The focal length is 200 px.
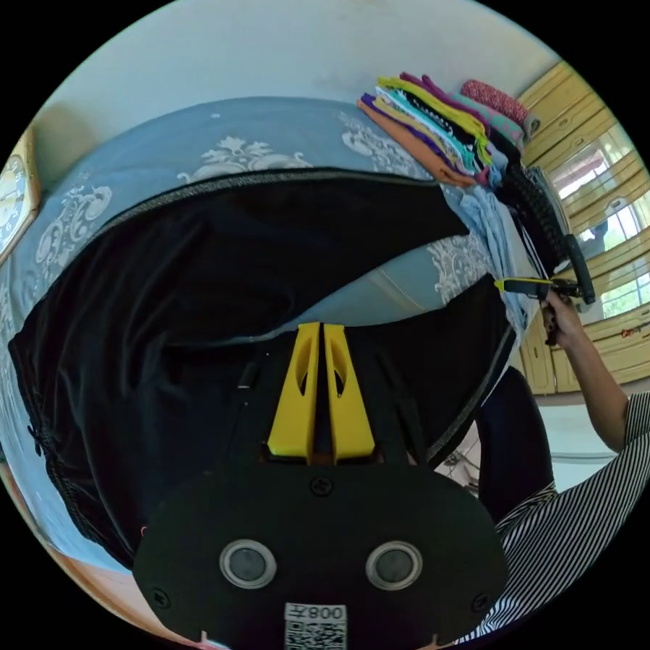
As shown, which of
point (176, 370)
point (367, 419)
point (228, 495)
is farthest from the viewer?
point (176, 370)

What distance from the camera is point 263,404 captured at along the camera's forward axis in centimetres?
7.4

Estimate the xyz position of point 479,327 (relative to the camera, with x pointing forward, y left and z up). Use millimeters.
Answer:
(309, -282, -1)

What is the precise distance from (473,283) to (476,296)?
4.0 cm

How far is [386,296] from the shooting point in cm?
26.9

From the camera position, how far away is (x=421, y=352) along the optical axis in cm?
26.1

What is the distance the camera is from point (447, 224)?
1.190ft

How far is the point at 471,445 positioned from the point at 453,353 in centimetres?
96.1

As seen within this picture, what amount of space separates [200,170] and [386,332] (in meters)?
0.373

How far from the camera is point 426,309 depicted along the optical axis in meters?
0.287

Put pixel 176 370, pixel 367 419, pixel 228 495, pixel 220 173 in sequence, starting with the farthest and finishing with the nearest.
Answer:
pixel 220 173
pixel 176 370
pixel 367 419
pixel 228 495

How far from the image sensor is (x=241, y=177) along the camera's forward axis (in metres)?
0.240

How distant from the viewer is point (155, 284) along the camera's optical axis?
178 mm

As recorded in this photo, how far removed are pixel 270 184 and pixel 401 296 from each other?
0.252 meters

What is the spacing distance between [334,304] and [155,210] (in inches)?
10.81

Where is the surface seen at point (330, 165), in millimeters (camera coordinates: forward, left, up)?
(309, -12, 295)

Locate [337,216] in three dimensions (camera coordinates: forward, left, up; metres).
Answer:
(0.272, -0.018, 0.157)

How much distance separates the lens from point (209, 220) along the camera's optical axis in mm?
212

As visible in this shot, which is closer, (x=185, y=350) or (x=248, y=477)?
(x=248, y=477)

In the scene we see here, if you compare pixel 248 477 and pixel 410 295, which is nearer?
pixel 248 477

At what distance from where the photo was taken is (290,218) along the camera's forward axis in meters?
0.247

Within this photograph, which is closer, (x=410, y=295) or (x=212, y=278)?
(x=212, y=278)

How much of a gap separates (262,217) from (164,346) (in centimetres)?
19.2
